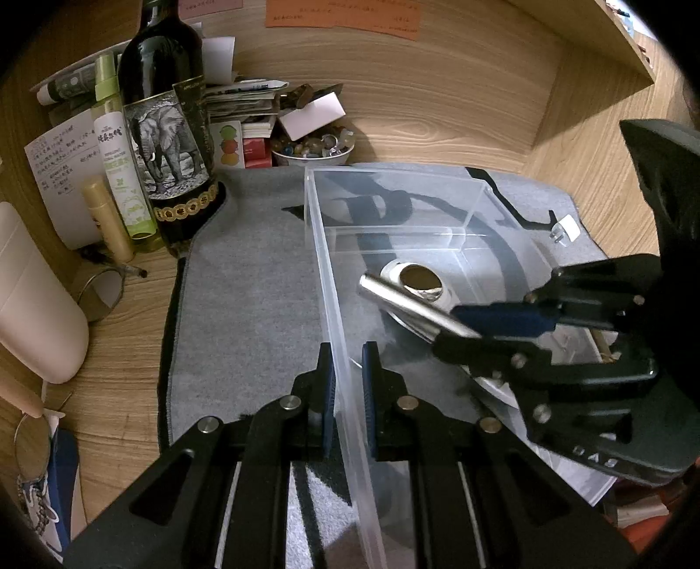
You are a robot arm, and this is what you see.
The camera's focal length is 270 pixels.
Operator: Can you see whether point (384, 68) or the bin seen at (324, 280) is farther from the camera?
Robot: Point (384, 68).
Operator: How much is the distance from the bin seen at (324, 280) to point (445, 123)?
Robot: Approximately 16.0 inches.
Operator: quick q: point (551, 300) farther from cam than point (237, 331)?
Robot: Nope.
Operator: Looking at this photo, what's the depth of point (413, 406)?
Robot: Approximately 3.0 inches.
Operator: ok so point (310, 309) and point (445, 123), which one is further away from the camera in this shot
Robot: Point (445, 123).
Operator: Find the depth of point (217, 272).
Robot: Approximately 8.1 inches.
